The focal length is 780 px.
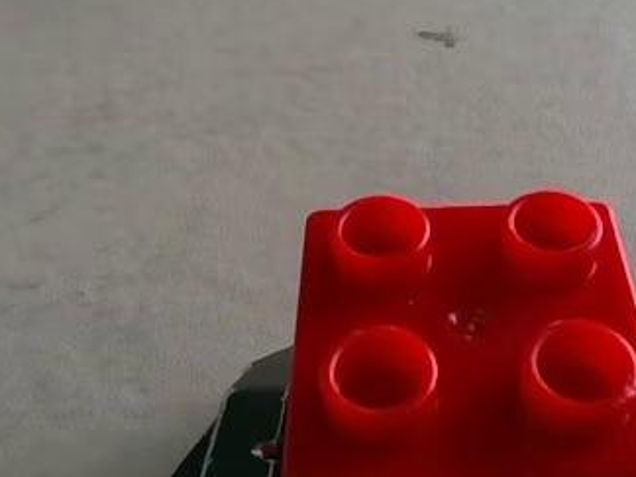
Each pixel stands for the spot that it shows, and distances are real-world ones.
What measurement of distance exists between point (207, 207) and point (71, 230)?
22 millimetres

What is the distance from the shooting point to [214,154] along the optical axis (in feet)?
0.47

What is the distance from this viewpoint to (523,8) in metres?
0.16

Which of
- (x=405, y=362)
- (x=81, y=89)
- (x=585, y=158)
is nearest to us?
(x=405, y=362)

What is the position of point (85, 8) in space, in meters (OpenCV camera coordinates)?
(-0.051, -0.050, 0.177)

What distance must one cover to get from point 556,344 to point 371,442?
0.056 ft

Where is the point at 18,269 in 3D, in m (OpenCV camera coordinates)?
(-0.047, 0.005, 0.127)

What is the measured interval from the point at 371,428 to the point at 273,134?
0.09 m

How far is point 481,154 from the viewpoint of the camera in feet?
0.44

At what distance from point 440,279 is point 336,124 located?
7.7cm

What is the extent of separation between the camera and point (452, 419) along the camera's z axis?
62 mm

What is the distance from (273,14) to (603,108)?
7.3 cm

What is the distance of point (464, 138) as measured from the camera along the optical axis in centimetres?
13.8

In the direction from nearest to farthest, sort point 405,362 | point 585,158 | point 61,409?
point 405,362
point 61,409
point 585,158

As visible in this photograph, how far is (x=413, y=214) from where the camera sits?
7.3 centimetres

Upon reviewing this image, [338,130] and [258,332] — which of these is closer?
[258,332]

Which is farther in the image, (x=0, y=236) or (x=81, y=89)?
(x=81, y=89)

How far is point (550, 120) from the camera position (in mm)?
139

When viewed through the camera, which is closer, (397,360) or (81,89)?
(397,360)

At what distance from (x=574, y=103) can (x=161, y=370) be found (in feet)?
0.29

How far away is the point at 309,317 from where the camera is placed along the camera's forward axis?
7.0 centimetres

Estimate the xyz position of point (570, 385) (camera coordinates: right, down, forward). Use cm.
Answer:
(2.1, 1.2, 6.1)

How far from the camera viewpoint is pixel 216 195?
135mm
